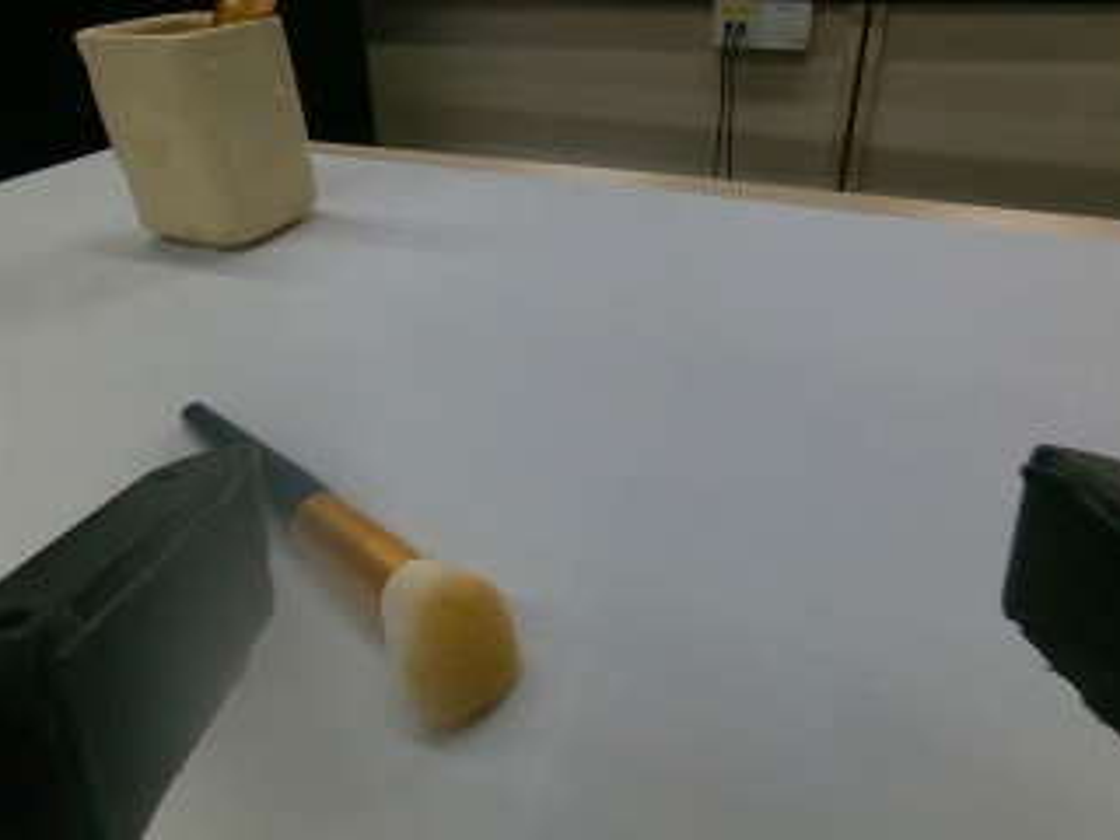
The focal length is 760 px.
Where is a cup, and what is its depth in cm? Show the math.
Location: (201, 120)
Edge pixels: (114, 148), (298, 109)
Size in the image = sqrt((298 - 114)**2 + (148 - 109)**2) = 188 px
Real size ~ 9.8 cm
Depth = focal length * real size / size in the image = 760 * 9.8 / 188 = 39.6 cm
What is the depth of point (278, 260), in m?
0.400
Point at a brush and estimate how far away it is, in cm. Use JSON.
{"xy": [365, 568], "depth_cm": 18.6}
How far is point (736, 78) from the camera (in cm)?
139.7
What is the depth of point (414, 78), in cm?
165.0
